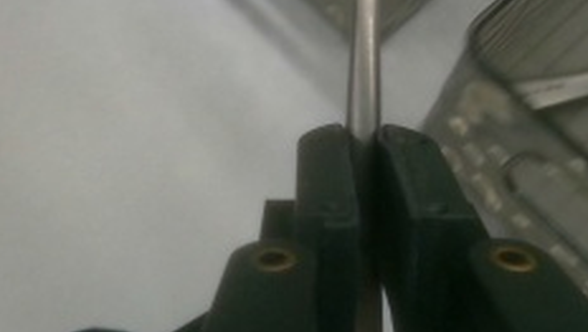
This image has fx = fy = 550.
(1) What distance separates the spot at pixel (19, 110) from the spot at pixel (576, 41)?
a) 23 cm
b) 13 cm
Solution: a
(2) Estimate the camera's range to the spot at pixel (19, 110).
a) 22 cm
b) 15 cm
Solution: a
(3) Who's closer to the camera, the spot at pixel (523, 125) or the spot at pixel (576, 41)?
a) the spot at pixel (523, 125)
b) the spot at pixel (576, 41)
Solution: a
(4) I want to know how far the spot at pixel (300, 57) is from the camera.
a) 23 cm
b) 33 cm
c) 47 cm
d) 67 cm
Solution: a
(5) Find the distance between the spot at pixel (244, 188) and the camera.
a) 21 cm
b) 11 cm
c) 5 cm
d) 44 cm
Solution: a
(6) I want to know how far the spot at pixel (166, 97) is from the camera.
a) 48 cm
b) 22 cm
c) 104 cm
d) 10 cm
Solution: b
